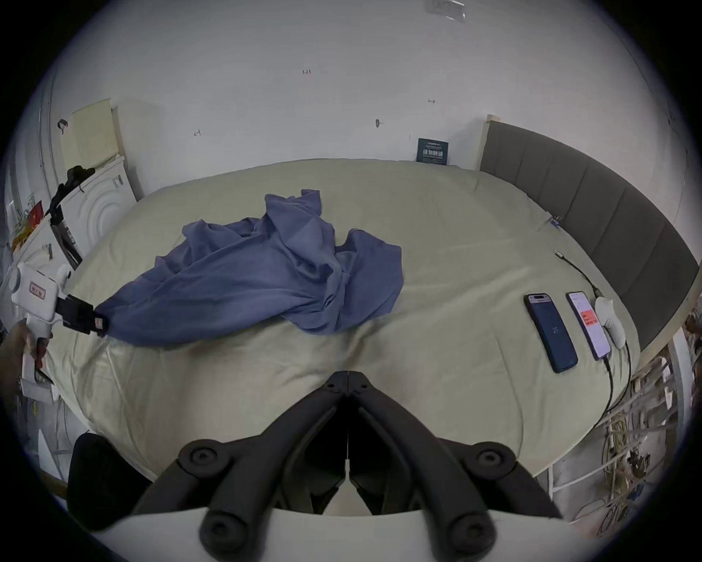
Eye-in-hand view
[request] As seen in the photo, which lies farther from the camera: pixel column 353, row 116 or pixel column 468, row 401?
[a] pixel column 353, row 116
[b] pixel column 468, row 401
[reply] a
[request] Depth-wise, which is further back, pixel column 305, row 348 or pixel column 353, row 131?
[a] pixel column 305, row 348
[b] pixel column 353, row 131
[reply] b
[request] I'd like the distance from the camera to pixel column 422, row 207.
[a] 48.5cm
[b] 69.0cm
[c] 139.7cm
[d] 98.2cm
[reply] a
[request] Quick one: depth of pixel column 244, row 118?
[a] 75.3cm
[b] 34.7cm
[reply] a
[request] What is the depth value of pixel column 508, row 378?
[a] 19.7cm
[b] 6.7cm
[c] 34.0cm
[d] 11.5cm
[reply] a
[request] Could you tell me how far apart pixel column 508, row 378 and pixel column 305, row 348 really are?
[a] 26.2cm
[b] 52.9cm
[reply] a
